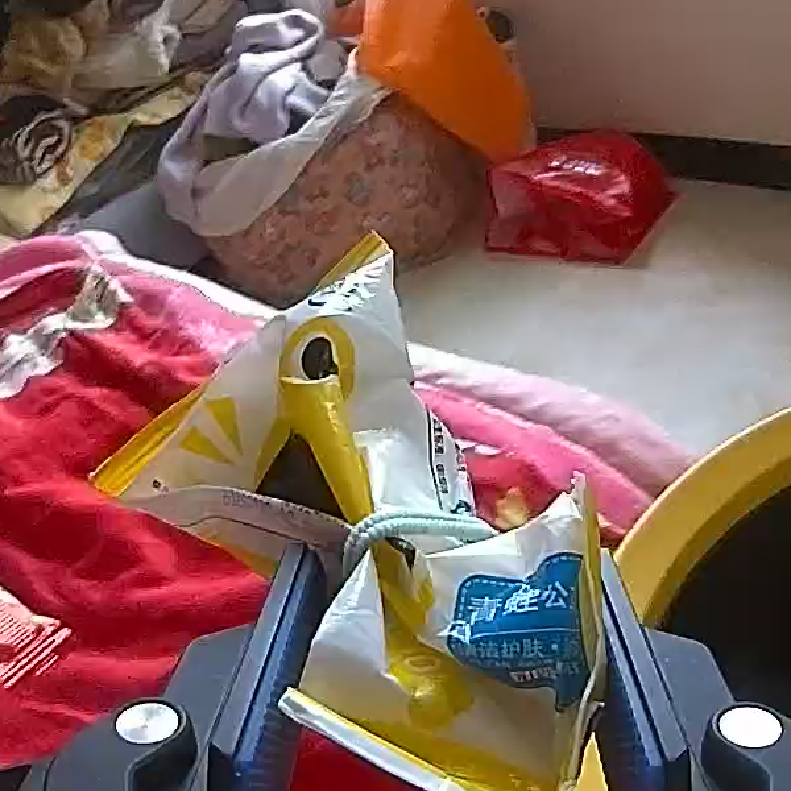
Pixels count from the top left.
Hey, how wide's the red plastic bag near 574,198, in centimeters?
36.2 cm.

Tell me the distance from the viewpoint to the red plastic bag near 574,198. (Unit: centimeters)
144.5 cm.

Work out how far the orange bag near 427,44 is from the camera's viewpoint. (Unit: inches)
56.0 in.

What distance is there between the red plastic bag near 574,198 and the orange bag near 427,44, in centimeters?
39.7 cm.

